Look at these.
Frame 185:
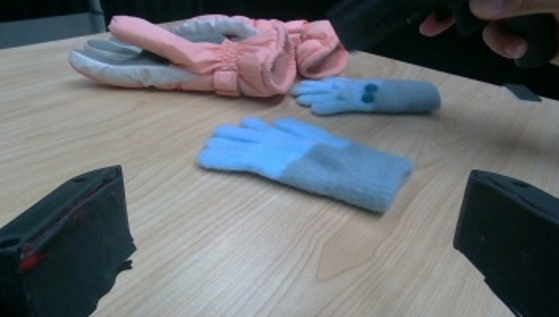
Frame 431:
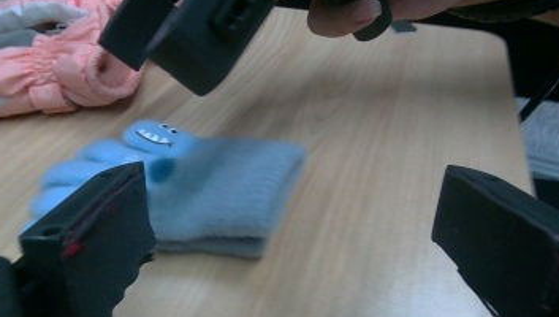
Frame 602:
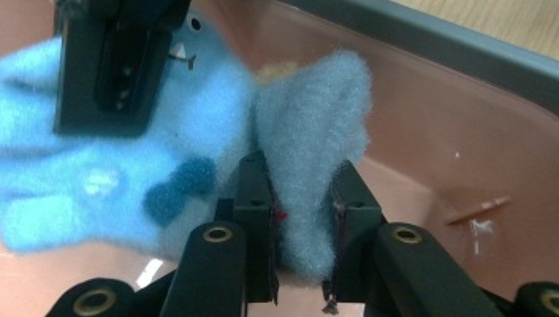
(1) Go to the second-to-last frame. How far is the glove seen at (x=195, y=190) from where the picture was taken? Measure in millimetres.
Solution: 152
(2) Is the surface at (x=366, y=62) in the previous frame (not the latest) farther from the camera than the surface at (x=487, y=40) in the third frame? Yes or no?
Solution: Yes
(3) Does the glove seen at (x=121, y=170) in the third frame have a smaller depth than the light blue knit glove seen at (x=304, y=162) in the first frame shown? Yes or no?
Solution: Yes
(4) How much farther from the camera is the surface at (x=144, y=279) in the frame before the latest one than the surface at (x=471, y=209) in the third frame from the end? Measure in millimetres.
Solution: 63
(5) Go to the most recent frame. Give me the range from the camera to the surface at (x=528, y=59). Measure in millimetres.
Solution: 89
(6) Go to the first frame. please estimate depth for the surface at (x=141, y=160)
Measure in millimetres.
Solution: 227
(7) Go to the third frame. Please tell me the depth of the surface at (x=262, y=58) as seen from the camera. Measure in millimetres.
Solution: 151
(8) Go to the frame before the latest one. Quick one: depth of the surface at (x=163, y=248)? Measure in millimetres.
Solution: 159
